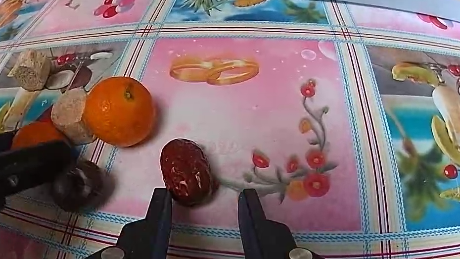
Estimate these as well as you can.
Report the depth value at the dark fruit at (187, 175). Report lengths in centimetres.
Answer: The distance from the camera to the dark fruit at (187, 175) is 12.6 cm.
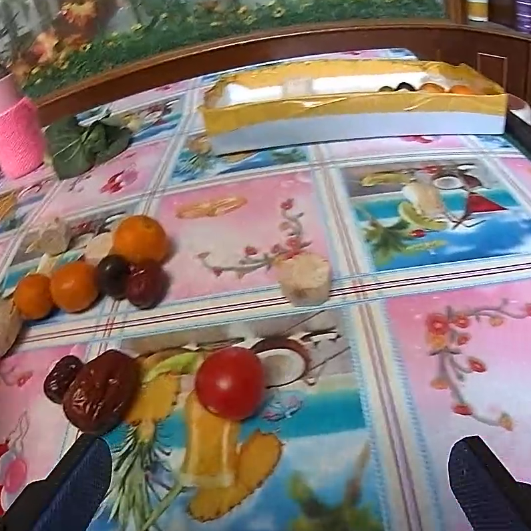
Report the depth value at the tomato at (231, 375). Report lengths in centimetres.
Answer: The distance from the camera to the tomato at (231, 375) is 16.1 cm.
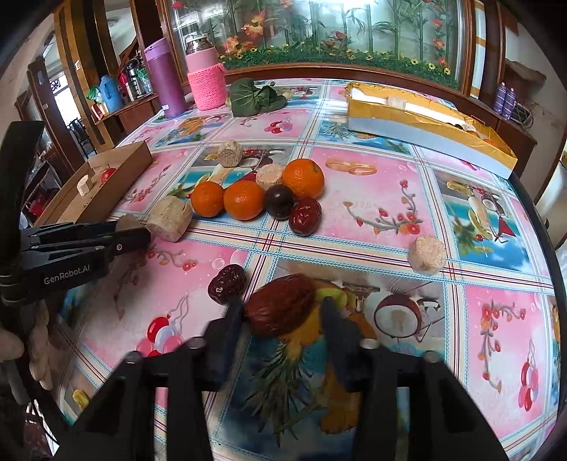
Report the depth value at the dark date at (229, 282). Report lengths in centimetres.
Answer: The distance from the camera to the dark date at (229, 282) is 12.6 cm.
